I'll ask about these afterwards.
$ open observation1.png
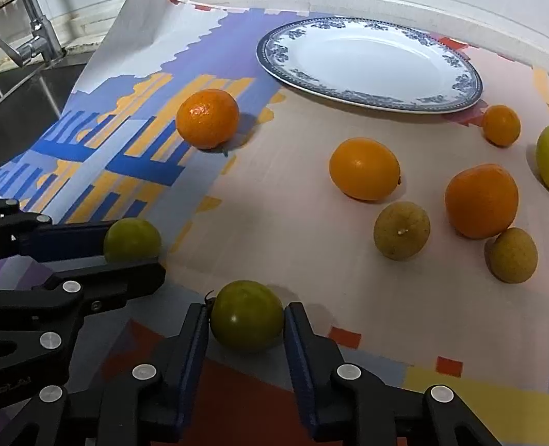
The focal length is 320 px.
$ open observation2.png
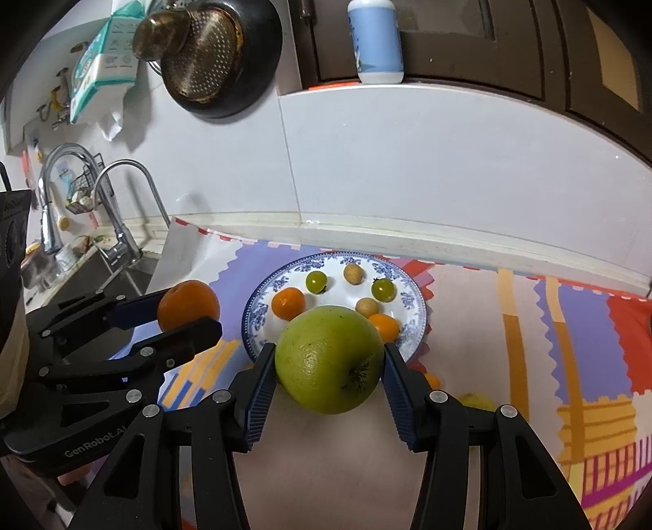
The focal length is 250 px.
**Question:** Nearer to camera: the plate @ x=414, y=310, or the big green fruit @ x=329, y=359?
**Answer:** big green fruit

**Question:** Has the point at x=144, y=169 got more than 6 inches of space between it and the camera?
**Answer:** Yes

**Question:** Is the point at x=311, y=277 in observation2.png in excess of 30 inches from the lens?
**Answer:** No

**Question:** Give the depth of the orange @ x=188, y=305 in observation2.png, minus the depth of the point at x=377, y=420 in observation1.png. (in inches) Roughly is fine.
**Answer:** 3

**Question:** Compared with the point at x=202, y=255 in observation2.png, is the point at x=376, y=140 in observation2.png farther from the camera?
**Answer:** No

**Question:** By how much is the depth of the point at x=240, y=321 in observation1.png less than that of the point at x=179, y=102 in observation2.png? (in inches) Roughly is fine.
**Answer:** 6

